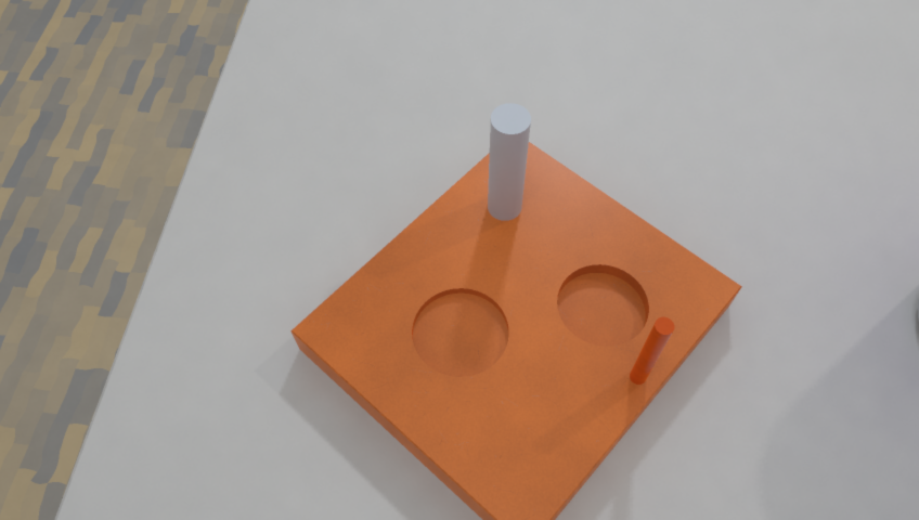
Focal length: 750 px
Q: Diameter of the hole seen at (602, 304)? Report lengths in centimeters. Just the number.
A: 3.5
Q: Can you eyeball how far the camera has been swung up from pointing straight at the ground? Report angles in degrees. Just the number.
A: 30
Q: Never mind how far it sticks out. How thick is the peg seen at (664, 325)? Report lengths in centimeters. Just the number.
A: 0.6
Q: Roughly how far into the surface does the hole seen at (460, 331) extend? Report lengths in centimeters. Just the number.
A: 0.4
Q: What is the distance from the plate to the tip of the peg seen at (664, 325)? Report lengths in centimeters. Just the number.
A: 4.3
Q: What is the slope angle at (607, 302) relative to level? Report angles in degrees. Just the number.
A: 0
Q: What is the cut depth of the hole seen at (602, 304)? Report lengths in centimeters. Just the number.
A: 0.7
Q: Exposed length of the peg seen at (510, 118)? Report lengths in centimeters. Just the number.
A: 5.4
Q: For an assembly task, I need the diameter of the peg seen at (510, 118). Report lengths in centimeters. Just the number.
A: 1.4
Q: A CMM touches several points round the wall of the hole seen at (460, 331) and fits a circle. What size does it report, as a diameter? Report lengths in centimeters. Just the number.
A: 3.6
